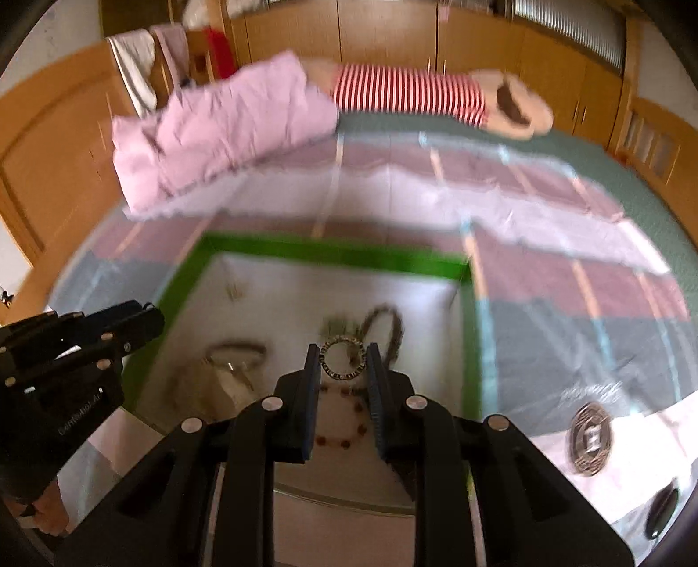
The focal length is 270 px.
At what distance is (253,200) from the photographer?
1.406 ft

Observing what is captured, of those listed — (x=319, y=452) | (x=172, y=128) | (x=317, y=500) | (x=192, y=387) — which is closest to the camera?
(x=317, y=500)

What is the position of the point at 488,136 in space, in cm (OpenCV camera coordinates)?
(41.2, -43.2, 63.0)

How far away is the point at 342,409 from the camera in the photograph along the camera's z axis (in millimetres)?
213

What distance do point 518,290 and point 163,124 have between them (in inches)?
29.89

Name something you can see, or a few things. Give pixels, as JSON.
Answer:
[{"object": "ring", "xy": [343, 358]}]

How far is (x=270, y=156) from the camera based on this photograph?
0.53 metres

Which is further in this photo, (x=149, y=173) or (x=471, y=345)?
(x=149, y=173)

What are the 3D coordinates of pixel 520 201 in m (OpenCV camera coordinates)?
(0.312, -0.148, 0.403)

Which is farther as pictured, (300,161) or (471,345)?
(300,161)

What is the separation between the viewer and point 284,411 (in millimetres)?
74

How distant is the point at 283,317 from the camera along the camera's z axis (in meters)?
0.28

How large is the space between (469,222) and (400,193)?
0.12 m

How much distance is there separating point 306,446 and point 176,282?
0.770ft

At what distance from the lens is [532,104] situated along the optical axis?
0.61 metres

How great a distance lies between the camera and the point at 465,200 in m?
0.40

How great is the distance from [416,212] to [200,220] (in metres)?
0.35

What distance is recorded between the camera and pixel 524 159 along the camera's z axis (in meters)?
0.51
